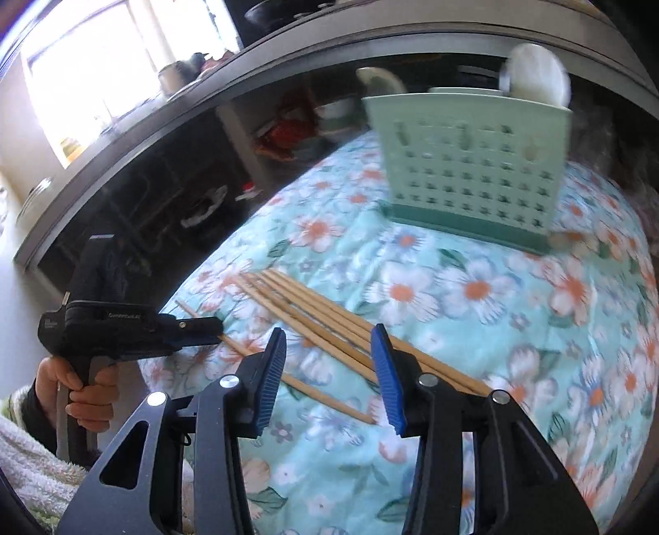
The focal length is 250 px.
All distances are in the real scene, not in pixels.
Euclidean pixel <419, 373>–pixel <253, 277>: 0.217 m
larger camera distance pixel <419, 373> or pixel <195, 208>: pixel <195, 208>
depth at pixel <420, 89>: 0.622 m
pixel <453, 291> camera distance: 0.187 m
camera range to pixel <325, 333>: 0.202 m
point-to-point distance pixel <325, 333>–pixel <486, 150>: 0.204 m
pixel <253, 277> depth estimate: 0.266 m
